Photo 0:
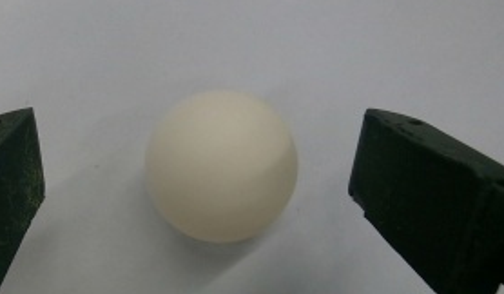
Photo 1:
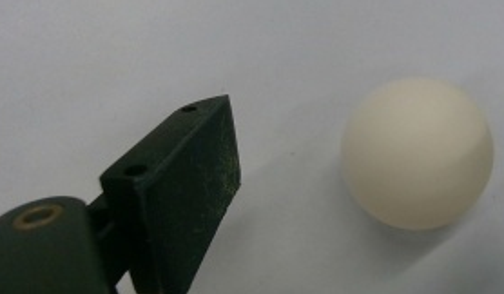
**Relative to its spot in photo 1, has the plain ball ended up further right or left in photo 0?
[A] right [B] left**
B

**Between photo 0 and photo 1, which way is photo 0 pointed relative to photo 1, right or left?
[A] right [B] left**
A

